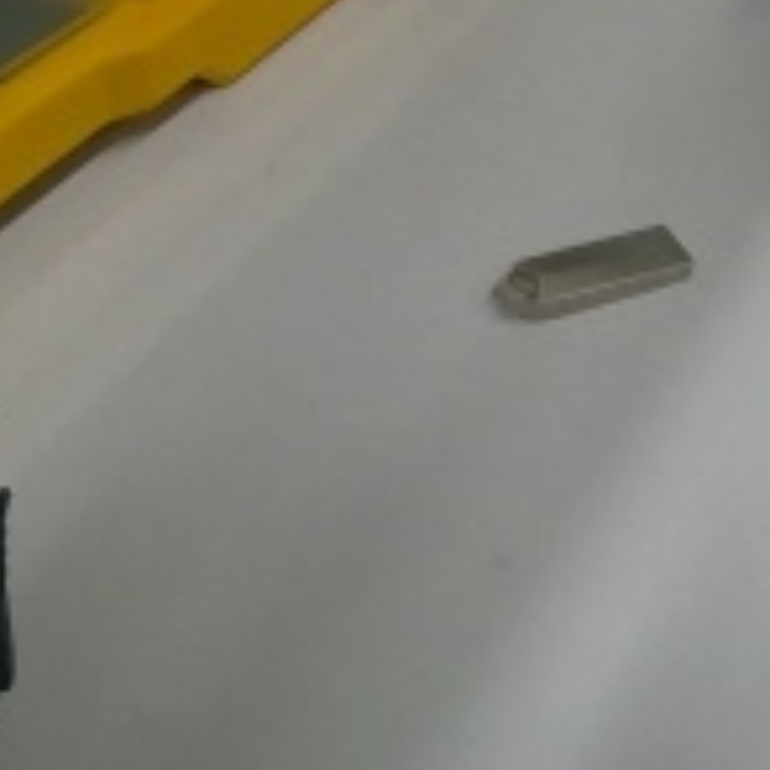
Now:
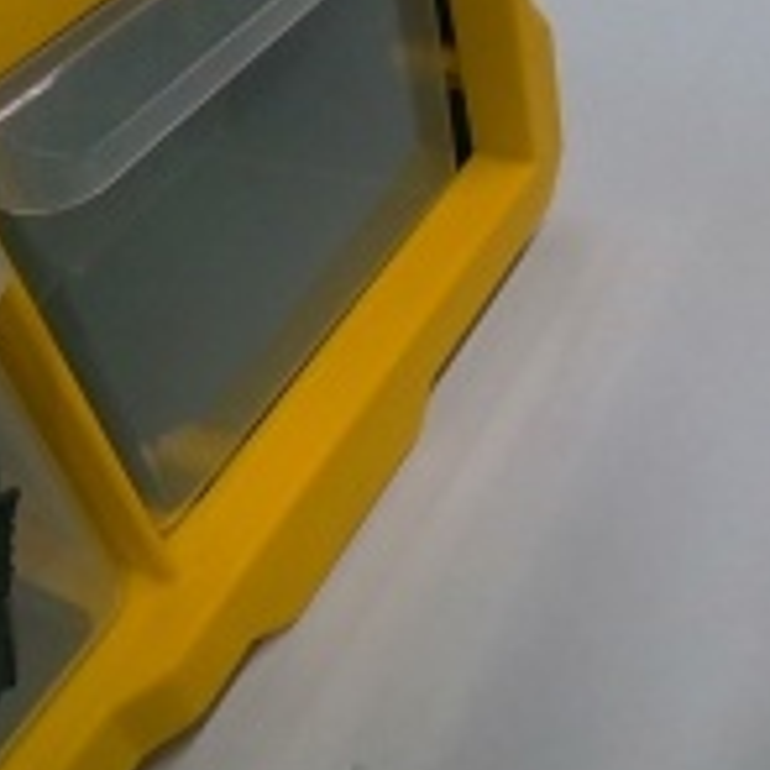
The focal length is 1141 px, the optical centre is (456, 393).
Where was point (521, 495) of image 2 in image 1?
[423, 39]
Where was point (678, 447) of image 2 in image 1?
[550, 30]
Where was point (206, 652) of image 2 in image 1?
[172, 50]
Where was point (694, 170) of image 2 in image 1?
out of view
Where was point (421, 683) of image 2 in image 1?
[327, 132]
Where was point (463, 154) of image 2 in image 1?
out of view
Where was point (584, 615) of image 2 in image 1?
[457, 112]
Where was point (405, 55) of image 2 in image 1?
out of view
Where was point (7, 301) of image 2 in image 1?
out of view
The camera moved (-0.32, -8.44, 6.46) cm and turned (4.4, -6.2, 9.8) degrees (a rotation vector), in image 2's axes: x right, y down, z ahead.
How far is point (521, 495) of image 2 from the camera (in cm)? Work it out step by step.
Same point in image 1: (423, 39)
Lens distortion: small
With the camera's turn undone = (423, 39) rotated by (-4.4, 6.2, -9.8) degrees = (494, 133)
Parallax in y = 133 - 495 = -362 px
Pixels from centre = 133 - 393 = -260 px
Depth = (focal length * move down - pixels from centre * move ahead) / parallax = (1141 * (-8.44) - (-260) * 6.46) / (-362) = (-9630.04 - (-1679.6)) / (-362) = -7950.44 / (-362) = 22.0 cm
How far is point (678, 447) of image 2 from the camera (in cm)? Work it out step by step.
Same point in image 1: (550, 30)
Lens distortion: small
With the camera's turn undone = (550, 30) rotated by (-4.4, 6.2, -9.8) degrees = (616, 99)
Parallax in y = 99 - 447 = -348 px
Pixels from centre = 99 - 393 = -294 px
Depth = (focal length * move down - pixels from centre * move ahead) / parallax = (1141 * (-8.44) - (-294) * 6.46) / (-348) = (-9630.04 - (-1899.24)) / (-348) = -7730.8 / (-348) = 22.2 cm
